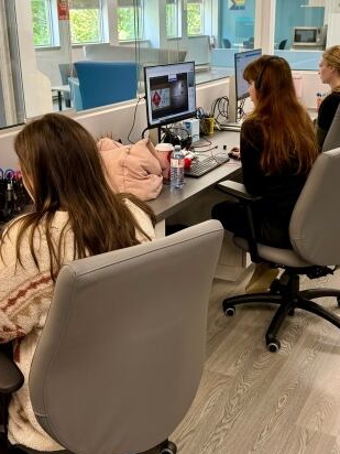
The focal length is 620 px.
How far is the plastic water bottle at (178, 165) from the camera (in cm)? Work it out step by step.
Edges: (178, 145), (176, 189)
Real size ≈ 19.0 cm
Size in the image = sqrt((178 - 176)^2 + (189 - 145)^2) = 44 px
Depth = focal length * real size / size in the image = 620 * 19.0 / 44 = 267.7 cm
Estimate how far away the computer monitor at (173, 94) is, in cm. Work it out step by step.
Edges: (170, 63), (170, 124)
Real size ≈ 31.8 cm
Size in the image = 124 - 63 = 61 px
Depth = focal length * real size / size in the image = 620 * 31.8 / 61 = 323.2 cm
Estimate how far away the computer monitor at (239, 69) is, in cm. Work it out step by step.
Edges: (247, 50), (247, 97)
Real size ≈ 31.3 cm
Size in the image = 97 - 50 = 47 px
Depth = focal length * real size / size in the image = 620 * 31.3 / 47 = 412.9 cm
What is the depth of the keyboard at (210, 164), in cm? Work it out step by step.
Edges: (185, 176), (227, 155)
Real size ≈ 23.4 cm
Size in the image = sqrt((227 - 185)^2 + (176 - 155)^2) = 47 px
Depth = focal length * real size / size in the image = 620 * 23.4 / 47 = 308.7 cm
